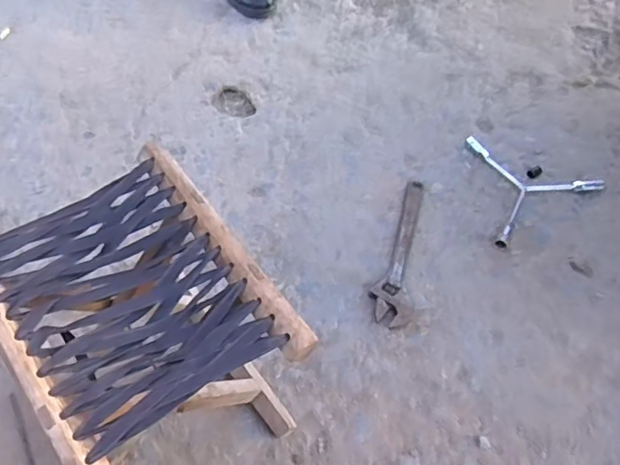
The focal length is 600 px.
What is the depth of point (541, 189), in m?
1.002
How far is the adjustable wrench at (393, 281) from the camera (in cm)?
95.9
